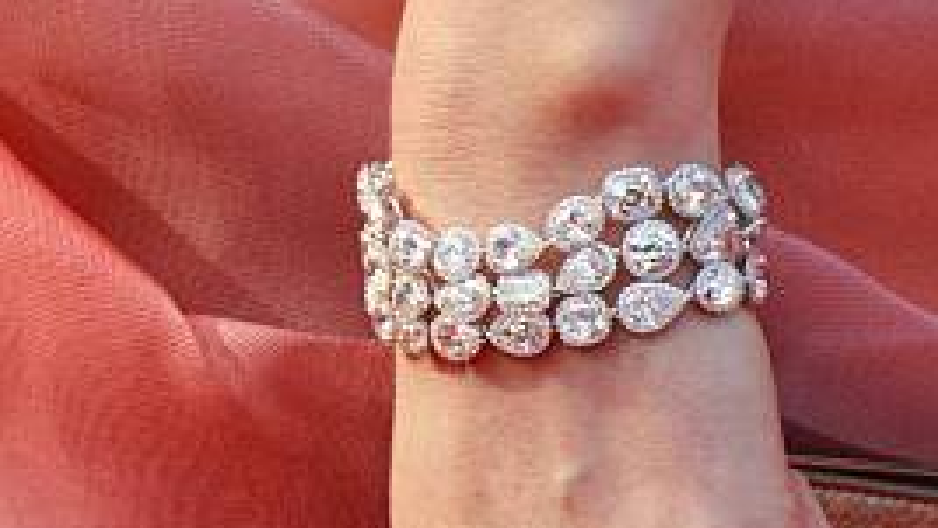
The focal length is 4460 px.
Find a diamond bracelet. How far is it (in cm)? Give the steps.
Position in the image: (586, 270)
Edge pixels: (365, 288), (761, 236)
Span in pixels = √((761 - 365)² + (288 - 236)²) = 399 px
Physical span ≈ 6.7 cm
Distance from the camera = focal length · physical span / span in pixels = 4460 · 6.7 / 399 = 74.9 cm
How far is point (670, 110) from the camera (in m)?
0.748
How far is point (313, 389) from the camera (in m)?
0.806
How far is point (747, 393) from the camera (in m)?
0.750
